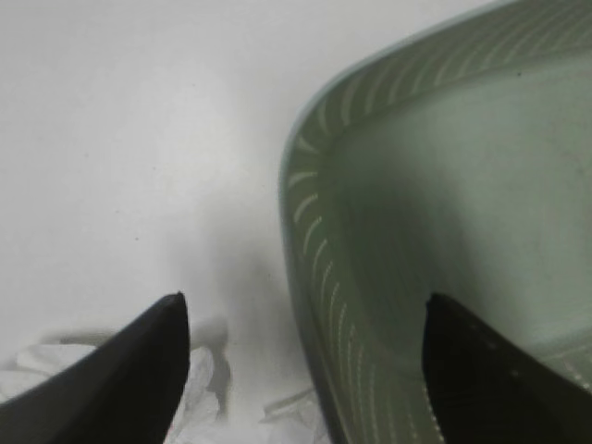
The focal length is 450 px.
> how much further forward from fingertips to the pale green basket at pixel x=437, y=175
7.8 centimetres in the pointing direction.
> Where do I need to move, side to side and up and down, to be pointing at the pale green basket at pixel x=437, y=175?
Go 5.4 centimetres to the right and 2.0 centimetres up.
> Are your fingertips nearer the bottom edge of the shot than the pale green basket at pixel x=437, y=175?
Yes.
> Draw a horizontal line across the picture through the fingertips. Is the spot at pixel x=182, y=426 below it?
Yes.
